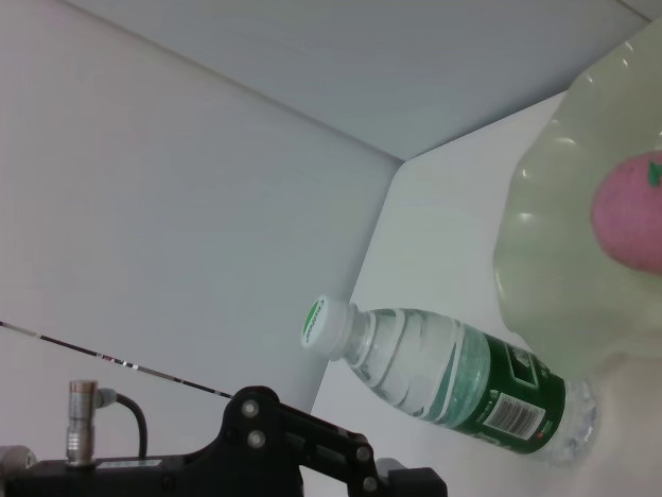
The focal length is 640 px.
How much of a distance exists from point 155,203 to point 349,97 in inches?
10.10

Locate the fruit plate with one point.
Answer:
[554,260]

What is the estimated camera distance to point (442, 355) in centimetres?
34.7

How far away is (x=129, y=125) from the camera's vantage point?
74.4 centimetres

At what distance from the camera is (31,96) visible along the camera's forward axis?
711 millimetres

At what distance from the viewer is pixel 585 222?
42.7 cm

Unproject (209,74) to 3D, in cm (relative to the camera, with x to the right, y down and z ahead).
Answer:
(-14.4, -20.6, 77.0)

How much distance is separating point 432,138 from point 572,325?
1.322 ft

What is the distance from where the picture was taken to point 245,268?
79.0 cm

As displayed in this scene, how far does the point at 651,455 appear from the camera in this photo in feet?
1.098

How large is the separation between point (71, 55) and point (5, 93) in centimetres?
8.1

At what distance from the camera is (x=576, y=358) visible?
0.349 m

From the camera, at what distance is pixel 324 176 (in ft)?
2.687

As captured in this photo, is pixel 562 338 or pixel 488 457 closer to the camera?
pixel 562 338

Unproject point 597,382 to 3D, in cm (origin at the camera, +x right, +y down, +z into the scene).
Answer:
(16.0, 8.1, 38.7)

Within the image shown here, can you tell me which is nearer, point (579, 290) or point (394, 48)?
point (579, 290)

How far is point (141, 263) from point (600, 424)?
1.771 ft

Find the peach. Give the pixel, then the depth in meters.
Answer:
[632,212], 0.338 meters

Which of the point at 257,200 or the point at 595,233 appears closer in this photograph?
the point at 595,233
